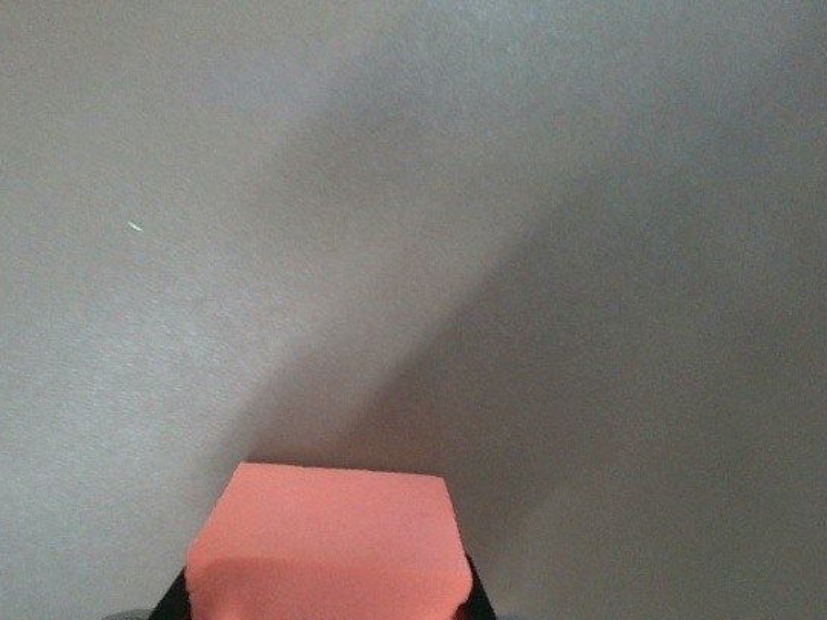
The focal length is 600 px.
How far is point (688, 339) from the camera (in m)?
0.180
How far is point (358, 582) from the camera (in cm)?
12.1
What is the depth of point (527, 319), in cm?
17.8
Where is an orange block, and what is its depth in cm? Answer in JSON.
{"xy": [329, 576], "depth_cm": 12.0}
